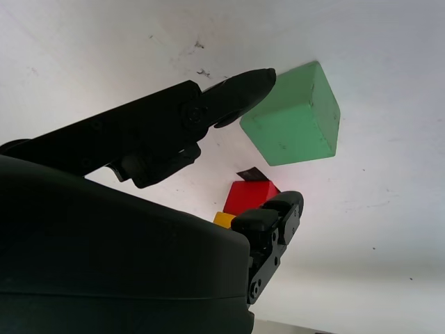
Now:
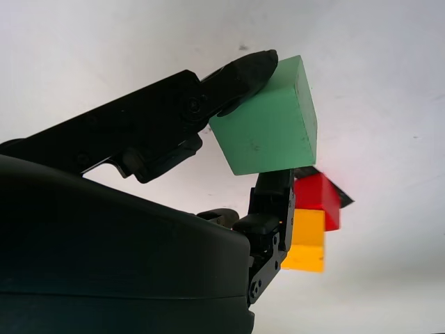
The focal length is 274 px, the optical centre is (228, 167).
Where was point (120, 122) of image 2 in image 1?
on the gripper
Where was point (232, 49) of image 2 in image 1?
[187, 45]
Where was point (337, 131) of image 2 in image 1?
hidden
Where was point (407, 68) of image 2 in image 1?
[368, 108]
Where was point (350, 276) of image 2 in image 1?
[286, 262]
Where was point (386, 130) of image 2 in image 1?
[337, 158]
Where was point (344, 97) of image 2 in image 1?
hidden
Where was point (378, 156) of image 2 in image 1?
[326, 178]
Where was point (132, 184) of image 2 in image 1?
hidden
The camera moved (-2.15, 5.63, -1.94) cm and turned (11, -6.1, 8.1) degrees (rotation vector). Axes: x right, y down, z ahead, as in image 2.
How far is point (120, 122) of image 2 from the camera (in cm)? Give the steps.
Same point in image 1: it moves with the camera, so can't triangulate
Estimated depth ≈ 7.8 cm
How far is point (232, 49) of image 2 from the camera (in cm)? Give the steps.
Same point in image 1: (187, 45)
Lens distortion: small
With the camera's turn undone = (187, 45) rotated by (-11, 6.1, -8.1) degrees = (206, 109)
Shift in y = 109 − 49 = 60 px
Pixels from centre = 109 − 167 = -58 px
Depth = (focal length × move down − pixels from centre × move ahead) ÷ shift = (274 × 5.63 − (-58) × (-1.94)) ÷ 60 = (1542.62 − 112.52) ÷ 60 = 1430.1 ÷ 60 = 23.8 cm
